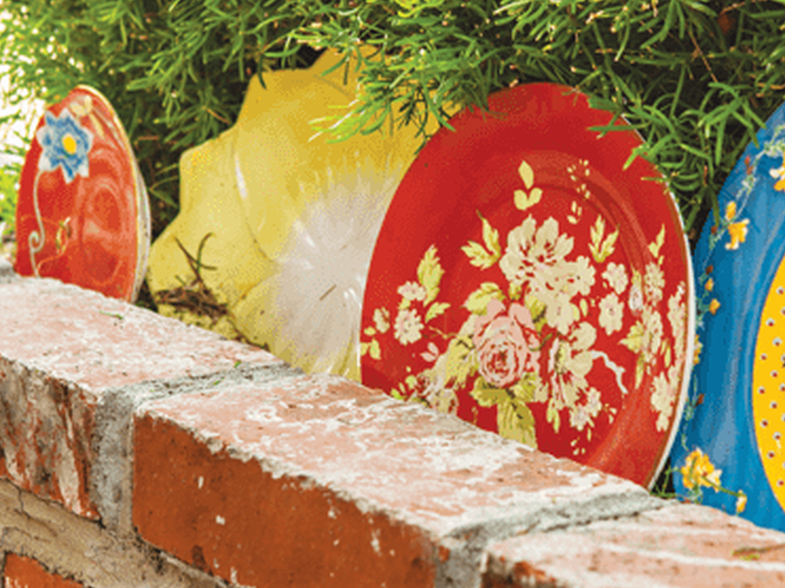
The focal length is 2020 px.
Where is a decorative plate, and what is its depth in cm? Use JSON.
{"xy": [536, 282], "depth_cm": 92.2}
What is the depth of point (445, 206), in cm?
96.9
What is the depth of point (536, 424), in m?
0.910
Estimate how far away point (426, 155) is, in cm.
97.7
